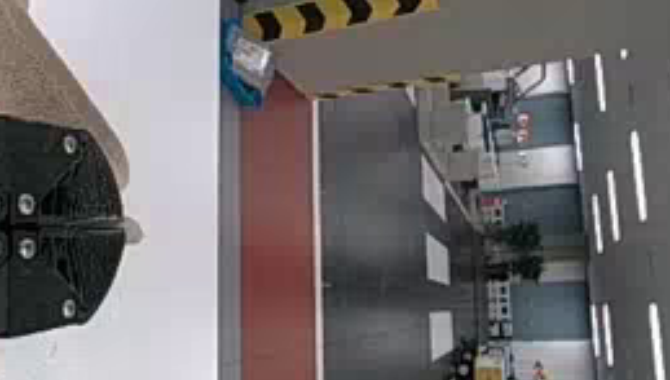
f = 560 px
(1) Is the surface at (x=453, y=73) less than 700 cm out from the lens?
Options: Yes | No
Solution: Yes
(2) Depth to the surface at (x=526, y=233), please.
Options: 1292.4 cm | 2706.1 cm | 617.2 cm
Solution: 1292.4 cm
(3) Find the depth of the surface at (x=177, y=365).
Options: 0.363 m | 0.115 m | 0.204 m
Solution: 0.363 m
